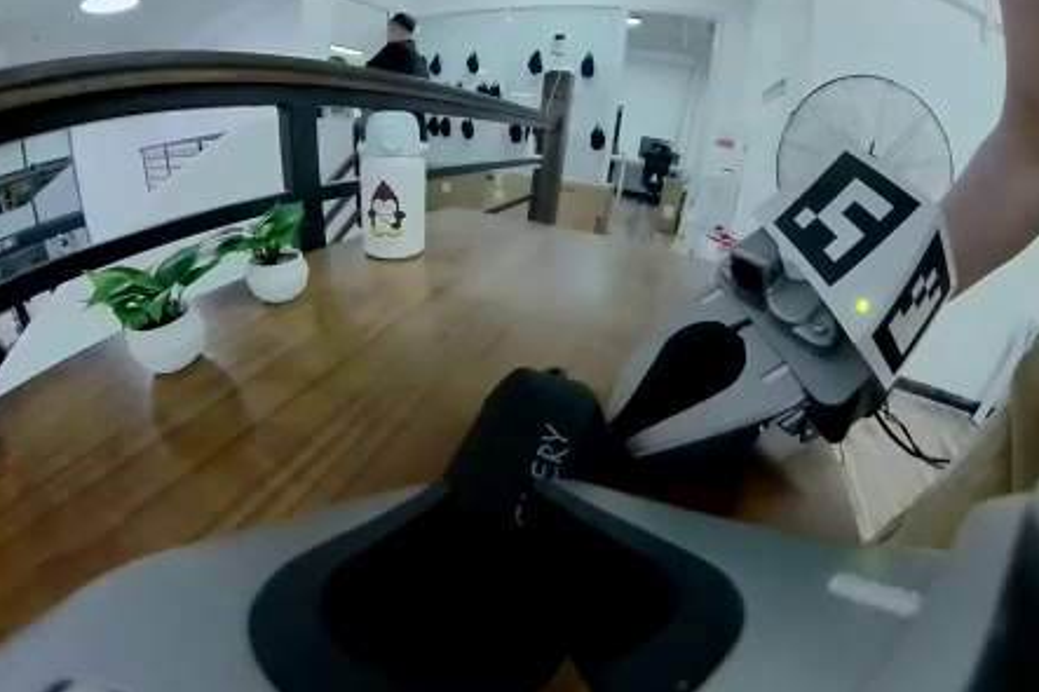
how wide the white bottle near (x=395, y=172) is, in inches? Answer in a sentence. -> To fit around the white bottle near (x=395, y=172), the fingers should spread 3.0 inches.
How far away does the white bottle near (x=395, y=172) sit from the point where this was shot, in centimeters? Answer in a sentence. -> In this image, the depth of the white bottle near (x=395, y=172) is roughly 39.6 centimeters.
